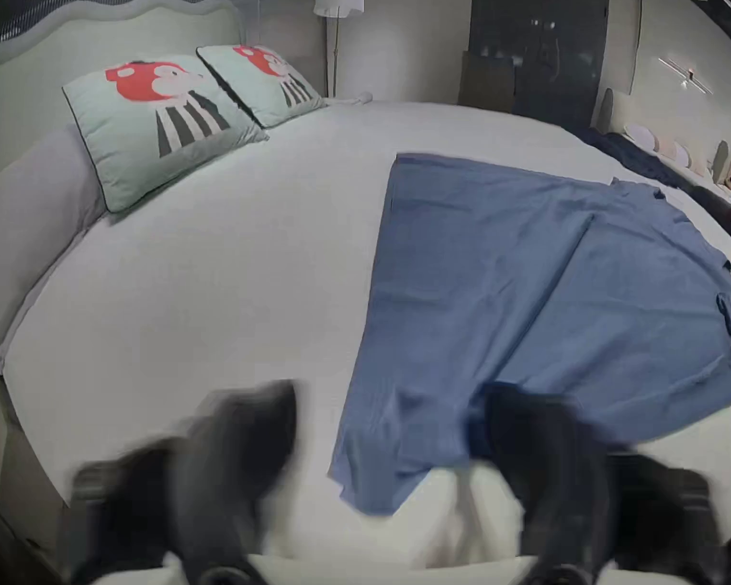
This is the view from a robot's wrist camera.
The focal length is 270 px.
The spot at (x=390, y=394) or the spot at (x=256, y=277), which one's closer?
spot at (x=390, y=394)
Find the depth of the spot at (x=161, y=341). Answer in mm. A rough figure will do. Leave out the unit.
179
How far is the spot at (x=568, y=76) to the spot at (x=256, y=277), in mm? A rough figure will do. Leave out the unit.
3209
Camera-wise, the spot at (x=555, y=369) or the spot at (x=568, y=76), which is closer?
spot at (x=555, y=369)
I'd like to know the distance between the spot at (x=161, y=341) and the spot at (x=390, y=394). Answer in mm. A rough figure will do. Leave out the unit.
180
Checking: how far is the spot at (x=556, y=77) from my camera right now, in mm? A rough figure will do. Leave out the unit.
1621
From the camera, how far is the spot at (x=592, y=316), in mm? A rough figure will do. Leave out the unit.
166
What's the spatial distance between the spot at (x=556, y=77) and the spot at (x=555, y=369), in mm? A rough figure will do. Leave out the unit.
3096
